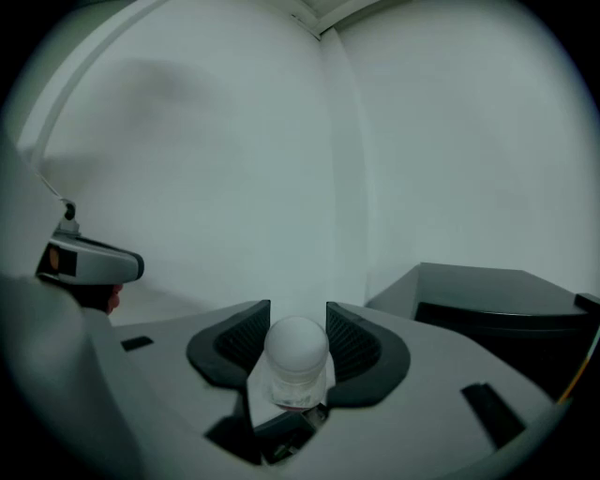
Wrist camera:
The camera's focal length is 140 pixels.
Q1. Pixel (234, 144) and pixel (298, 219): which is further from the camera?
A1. Pixel (298, 219)

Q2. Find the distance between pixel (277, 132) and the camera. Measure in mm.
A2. 378 mm

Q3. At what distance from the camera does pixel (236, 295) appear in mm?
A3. 315 mm

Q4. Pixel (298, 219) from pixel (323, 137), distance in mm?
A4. 393 mm

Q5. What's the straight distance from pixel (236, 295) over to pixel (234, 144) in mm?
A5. 373 mm

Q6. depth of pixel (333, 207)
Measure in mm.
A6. 567 mm

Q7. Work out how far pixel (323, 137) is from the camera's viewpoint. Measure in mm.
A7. 531 mm

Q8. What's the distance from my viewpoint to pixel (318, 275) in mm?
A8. 522 mm

